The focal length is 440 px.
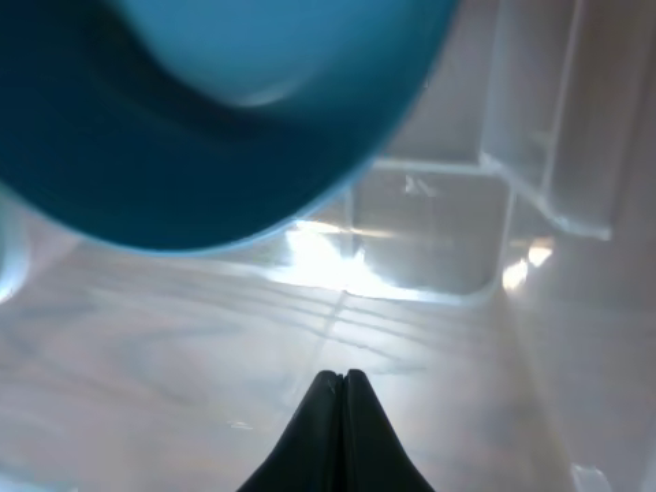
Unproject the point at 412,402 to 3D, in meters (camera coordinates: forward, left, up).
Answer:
(0.259, -0.050, -0.092)

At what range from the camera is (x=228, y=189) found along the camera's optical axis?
6.46 inches

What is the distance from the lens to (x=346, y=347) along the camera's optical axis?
0.837 ft

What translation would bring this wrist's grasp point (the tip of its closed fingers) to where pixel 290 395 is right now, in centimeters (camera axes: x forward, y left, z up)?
(18.4, 2.5, -6.0)

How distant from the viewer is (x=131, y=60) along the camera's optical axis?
0.582 feet

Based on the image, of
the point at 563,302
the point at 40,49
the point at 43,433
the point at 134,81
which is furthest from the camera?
the point at 43,433

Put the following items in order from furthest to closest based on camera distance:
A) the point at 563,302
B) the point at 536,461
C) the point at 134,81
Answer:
the point at 536,461 > the point at 563,302 > the point at 134,81

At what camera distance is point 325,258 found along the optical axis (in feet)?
0.775

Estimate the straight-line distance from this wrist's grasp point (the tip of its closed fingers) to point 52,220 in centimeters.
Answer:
11.1

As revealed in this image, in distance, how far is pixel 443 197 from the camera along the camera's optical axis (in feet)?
0.685

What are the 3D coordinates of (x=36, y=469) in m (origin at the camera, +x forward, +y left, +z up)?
(0.379, 0.248, -0.190)

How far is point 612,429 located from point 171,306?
0.855 feet

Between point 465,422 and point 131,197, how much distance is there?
215mm

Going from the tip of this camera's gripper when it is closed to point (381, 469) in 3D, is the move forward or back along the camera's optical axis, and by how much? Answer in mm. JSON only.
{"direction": "back", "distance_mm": 36}

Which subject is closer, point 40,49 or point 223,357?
point 40,49

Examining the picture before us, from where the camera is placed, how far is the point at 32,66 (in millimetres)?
155

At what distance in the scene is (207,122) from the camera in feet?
0.600

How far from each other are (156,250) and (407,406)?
7.12 inches

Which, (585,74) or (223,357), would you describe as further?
(223,357)

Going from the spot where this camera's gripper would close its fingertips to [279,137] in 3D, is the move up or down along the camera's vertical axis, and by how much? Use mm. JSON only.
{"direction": "up", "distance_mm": 77}

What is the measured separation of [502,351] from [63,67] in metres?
0.236

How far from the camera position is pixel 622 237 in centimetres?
19.6

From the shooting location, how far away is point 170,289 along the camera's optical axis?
0.269 metres

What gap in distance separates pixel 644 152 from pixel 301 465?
195 mm

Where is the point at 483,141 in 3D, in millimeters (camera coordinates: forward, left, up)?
(195, -69, 46)

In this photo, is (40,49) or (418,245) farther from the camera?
(418,245)

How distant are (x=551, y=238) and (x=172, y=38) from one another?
0.187 m
